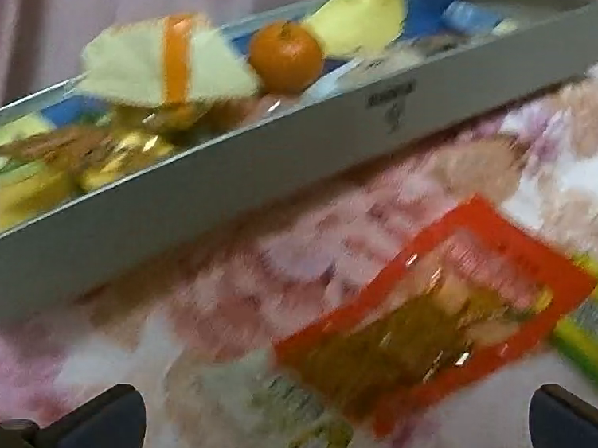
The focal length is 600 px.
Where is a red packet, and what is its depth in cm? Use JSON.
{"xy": [435, 312], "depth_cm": 25.0}
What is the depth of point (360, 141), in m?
0.238
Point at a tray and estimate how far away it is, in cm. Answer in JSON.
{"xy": [315, 145], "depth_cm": 22.7}
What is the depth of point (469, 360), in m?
0.234
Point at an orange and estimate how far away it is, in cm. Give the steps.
Pixel: (283, 57)
Endpoints: (255, 73), (319, 43)
Size in the image = √((319 − 255)² + (73 − 43)²) = 71 px
Actual size ≈ 3.2 cm
Distance from the camera = focal length × actual size ÷ size in the image = 600 × 3.2 ÷ 71 = 27.0 cm
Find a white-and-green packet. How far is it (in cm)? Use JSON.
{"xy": [299, 407], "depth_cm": 22.4}
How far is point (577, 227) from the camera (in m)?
0.297
